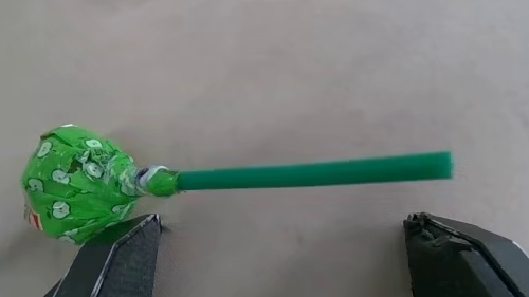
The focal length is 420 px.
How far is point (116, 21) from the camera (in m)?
0.143
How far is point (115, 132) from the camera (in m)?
0.125
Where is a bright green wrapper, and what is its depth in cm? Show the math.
Location: (79, 178)
Endpoints: (28, 164), (130, 211)
Size in the image = √((130 - 28)² + (211 - 164)²) = 112 px
Physical size ≈ 2.7 cm
Depth = focal length · physical size / size in the image = 420 · 2.7 / 112 = 10.1 cm
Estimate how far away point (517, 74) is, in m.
0.113
